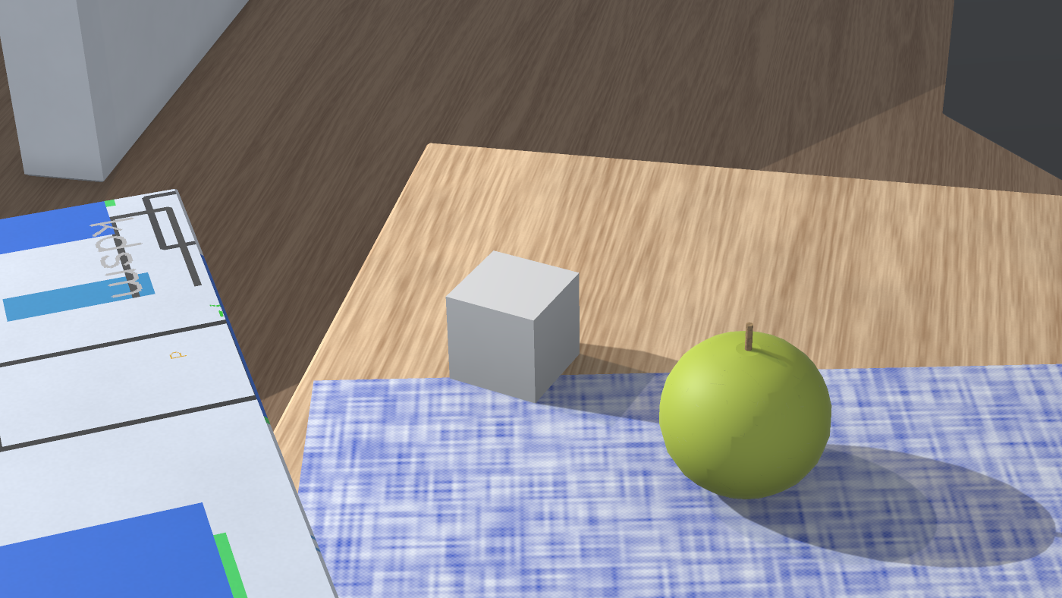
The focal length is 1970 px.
Which one's nearer, the block @ (513,325) or the point at (921,237)? Answer: the block @ (513,325)
Camera distance of the point at (146,421)? Answer: 14.8 in
Looking at this photo, what's the depth of the point at (890,42)? Answer: 100.5 in
how far away is the point at (133,7) from the camera in this shot Answer: 90.7 in
Calculate the distance from the block @ (513,325) to the point at (321,449). Answer: 3.3 in
Estimate the camera's range to the point at (321,449). Answer: 28.5 in
Estimate, in the real 3D scene, the distance from the point at (61,489) to the point at (146,421). Answer: 0.9 in
